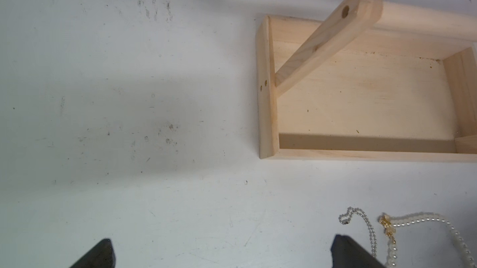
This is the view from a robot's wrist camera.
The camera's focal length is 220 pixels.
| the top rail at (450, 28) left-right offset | 5.7 in right |
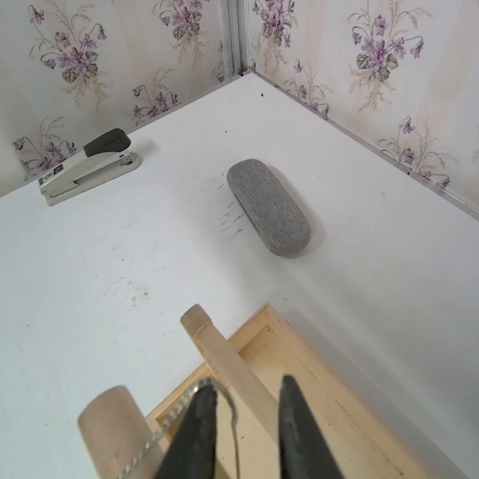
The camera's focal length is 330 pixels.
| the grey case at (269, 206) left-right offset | 1.4 in right |
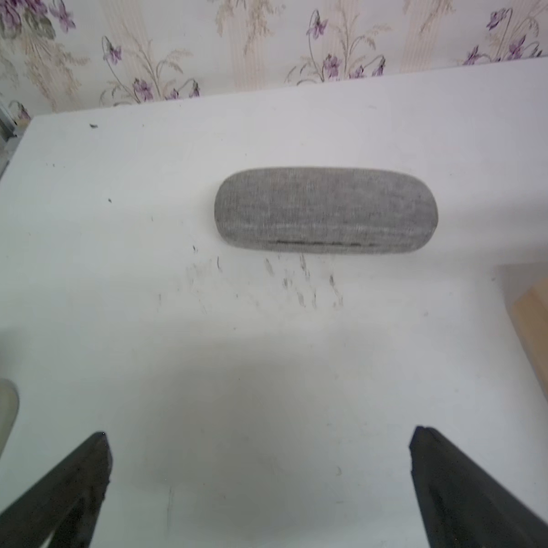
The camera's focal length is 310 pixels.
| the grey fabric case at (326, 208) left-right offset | 1.6 in right |
